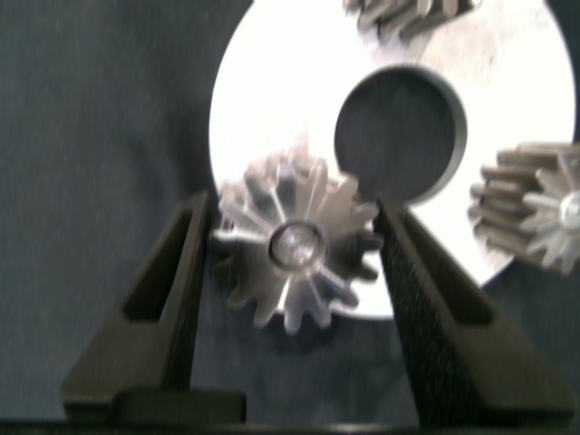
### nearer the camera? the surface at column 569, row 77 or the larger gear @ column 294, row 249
larger gear @ column 294, row 249

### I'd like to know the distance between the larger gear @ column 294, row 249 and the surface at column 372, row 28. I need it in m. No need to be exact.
0.09

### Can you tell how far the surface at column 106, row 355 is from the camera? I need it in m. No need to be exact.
0.07

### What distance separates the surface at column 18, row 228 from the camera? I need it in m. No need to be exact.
0.13

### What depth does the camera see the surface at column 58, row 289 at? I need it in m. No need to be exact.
0.14

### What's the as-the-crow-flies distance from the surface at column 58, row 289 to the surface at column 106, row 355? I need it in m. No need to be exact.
0.09

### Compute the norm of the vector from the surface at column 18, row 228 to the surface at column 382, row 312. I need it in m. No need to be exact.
0.14

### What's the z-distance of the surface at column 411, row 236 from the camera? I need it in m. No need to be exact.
0.11

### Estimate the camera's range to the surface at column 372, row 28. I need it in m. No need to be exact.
0.14

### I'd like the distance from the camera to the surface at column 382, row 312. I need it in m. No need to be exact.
0.16

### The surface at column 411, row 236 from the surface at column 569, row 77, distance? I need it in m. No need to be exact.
0.11

